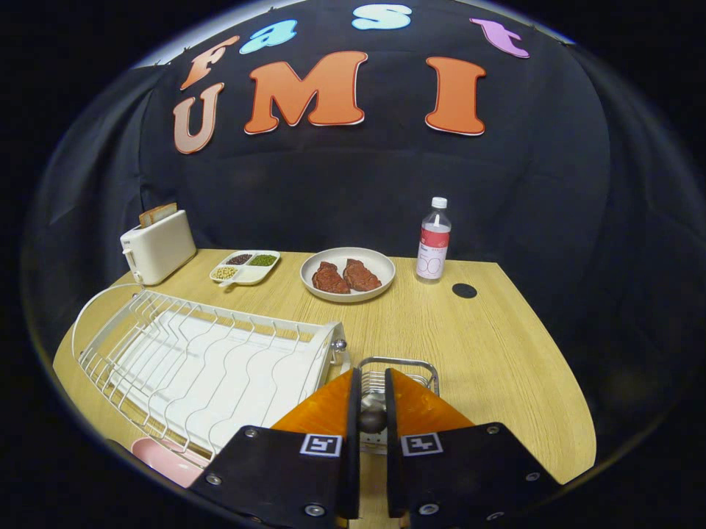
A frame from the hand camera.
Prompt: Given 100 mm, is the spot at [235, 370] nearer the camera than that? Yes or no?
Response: No.

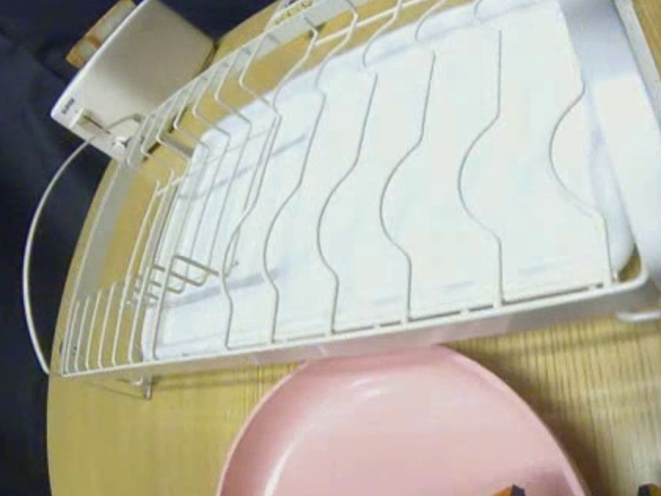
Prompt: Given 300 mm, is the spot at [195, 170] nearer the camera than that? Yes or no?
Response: No.

